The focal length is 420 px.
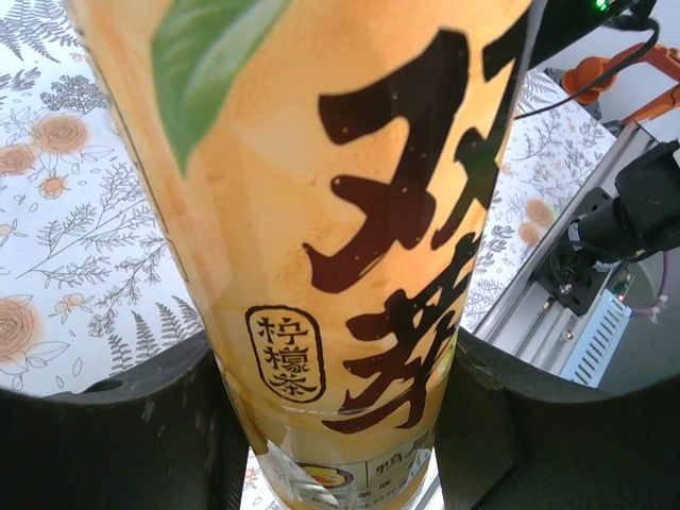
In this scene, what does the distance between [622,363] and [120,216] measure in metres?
0.520

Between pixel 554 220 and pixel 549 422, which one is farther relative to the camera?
pixel 554 220

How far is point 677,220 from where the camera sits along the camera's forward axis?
37.6 centimetres

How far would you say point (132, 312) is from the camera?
1.028 ft

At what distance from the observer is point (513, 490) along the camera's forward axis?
0.069m

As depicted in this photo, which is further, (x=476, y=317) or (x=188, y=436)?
(x=476, y=317)

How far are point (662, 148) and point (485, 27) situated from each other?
44.9 cm

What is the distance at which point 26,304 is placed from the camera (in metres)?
0.294

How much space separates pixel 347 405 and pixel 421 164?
0.049 metres

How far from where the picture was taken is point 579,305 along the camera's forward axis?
447 mm

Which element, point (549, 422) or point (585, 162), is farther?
point (585, 162)

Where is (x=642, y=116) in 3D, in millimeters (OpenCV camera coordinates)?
(486, -221, 653)

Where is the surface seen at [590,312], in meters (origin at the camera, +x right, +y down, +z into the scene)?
(0.282, 0.063, 0.458)

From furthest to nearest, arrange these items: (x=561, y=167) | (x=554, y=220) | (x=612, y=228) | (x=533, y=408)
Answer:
(x=561, y=167) → (x=554, y=220) → (x=612, y=228) → (x=533, y=408)

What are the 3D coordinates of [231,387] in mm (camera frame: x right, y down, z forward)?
(-22, 27, 86)

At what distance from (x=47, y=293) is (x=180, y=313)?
0.094 m

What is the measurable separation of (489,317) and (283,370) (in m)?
0.381

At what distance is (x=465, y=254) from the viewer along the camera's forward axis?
0.064 meters

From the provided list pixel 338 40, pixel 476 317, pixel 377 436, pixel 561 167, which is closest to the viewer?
pixel 338 40

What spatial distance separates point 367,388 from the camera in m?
0.075

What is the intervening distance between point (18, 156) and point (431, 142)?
0.401m

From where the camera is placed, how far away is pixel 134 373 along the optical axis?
0.080m

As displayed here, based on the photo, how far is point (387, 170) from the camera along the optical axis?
0.156 ft
